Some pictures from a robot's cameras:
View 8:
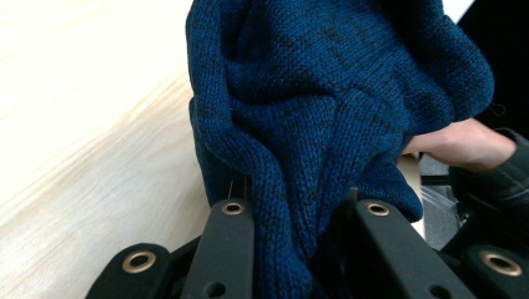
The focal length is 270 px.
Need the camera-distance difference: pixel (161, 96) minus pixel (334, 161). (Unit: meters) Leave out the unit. 0.176
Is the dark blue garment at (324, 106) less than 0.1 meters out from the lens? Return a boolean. true
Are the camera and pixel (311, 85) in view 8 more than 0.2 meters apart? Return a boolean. false
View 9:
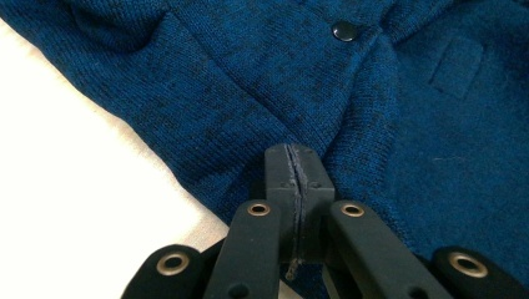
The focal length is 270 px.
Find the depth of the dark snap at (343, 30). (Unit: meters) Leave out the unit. 0.134
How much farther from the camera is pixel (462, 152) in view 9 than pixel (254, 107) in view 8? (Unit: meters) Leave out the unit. 0.034
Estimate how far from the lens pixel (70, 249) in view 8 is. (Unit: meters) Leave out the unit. 0.157
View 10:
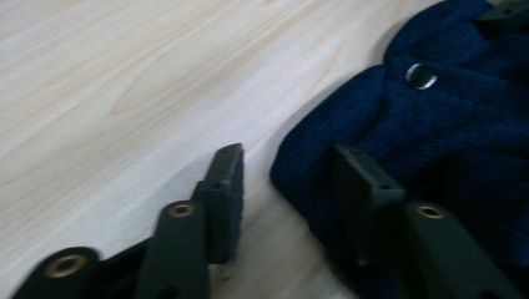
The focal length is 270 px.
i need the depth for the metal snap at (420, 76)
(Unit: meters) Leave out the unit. 0.110
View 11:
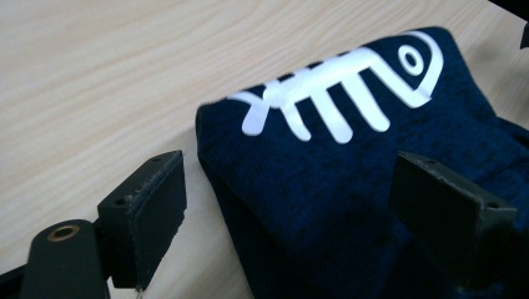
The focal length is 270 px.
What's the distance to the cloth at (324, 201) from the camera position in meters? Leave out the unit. 0.123
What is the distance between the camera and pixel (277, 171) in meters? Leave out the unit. 0.124
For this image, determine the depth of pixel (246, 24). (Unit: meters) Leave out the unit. 0.238
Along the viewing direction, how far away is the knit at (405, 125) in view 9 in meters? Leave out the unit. 0.118
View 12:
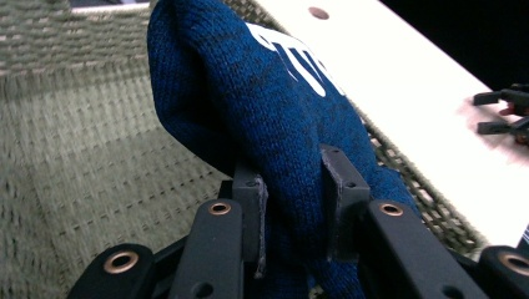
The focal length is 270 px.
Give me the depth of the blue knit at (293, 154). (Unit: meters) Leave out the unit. 0.085
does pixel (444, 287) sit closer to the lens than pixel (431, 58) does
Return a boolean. true
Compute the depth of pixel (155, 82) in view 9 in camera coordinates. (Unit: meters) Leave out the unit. 0.119
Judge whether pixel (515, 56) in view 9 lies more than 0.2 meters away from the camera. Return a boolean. false
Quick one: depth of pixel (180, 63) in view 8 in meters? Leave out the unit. 0.294
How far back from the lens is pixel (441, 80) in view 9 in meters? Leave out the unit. 0.137
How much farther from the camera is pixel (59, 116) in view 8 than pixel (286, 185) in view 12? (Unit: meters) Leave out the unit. 0.120
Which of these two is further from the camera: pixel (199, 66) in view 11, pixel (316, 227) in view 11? pixel (199, 66) in view 11
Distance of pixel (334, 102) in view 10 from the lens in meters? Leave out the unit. 0.100
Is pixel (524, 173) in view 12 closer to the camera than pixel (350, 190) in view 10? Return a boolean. false
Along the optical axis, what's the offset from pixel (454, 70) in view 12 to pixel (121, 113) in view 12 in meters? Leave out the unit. -0.299
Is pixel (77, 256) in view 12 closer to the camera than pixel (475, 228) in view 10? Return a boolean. false
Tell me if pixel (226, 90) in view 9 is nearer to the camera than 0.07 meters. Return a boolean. false
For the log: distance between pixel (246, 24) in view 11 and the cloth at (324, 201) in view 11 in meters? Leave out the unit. 0.182
